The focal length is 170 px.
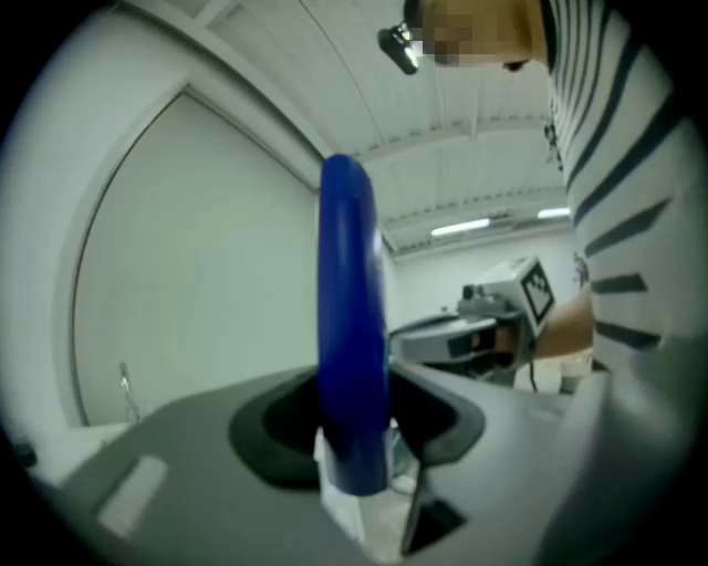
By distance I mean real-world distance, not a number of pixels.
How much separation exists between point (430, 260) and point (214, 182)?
3719 mm

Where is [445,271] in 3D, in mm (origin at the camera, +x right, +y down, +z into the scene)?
(1943, -220, 3316)

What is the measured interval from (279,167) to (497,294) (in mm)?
1602

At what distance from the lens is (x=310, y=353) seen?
116.7 centimetres

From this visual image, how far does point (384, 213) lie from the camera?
8.211 ft

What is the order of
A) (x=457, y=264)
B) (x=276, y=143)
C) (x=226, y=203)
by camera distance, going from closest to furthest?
(x=226, y=203) → (x=276, y=143) → (x=457, y=264)

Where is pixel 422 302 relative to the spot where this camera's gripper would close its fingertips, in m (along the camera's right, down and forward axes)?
(1.442, 0.392, 3.312)

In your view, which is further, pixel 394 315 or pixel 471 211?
pixel 394 315

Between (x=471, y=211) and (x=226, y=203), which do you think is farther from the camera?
(x=471, y=211)

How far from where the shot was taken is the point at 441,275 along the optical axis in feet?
10.932

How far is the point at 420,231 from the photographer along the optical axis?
9.635ft

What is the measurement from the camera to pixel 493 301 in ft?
0.490

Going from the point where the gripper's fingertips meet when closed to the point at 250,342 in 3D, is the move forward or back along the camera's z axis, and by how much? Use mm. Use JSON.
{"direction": "forward", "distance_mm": 672}

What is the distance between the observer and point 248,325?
2.596 ft

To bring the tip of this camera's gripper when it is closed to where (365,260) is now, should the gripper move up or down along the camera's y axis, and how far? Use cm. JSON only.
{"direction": "up", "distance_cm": 6.3}

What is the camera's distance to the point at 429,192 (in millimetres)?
2062

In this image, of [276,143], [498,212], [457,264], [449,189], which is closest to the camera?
[276,143]

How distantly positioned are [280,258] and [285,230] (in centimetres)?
23.6

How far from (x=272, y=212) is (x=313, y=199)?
0.620 metres

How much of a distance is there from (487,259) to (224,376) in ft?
14.001

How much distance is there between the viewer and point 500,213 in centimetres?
239.8

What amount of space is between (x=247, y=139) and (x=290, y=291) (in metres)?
1.181

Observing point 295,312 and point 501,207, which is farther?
point 501,207

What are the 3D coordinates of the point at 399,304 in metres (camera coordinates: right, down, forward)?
(0.984, 0.497, 3.522)

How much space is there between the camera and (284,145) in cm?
106.2

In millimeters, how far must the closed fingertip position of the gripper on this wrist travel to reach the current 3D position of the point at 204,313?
848

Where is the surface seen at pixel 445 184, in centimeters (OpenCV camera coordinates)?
(121.1, -130.6, 188.5)
